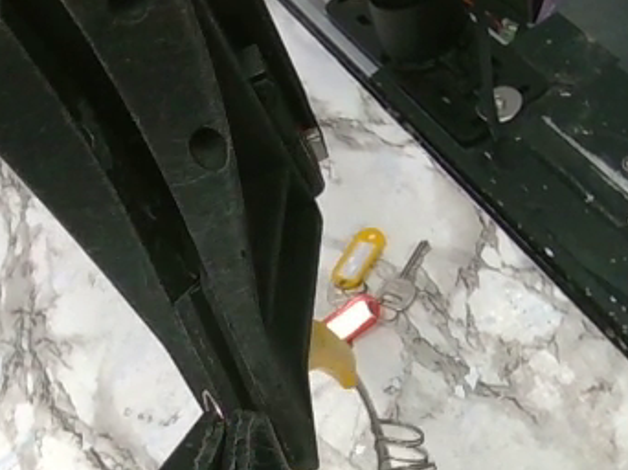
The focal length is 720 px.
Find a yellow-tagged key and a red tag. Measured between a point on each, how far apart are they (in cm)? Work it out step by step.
Yellow-tagged key: pixel (366, 246), depth ≈ 48.1 cm
Red tag: pixel (358, 313), depth ≈ 45.7 cm
Difference in the image plane ≈ 4.6 cm
Depth difference = 48.1 - 45.7 = 2.4 cm
Straight-line distance = √(difference in the image plane² + depth difference²) = √(4.6² + 2.4²) = 5.2 cm
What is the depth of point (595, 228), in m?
0.43
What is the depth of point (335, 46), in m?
0.57
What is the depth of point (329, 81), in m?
0.56
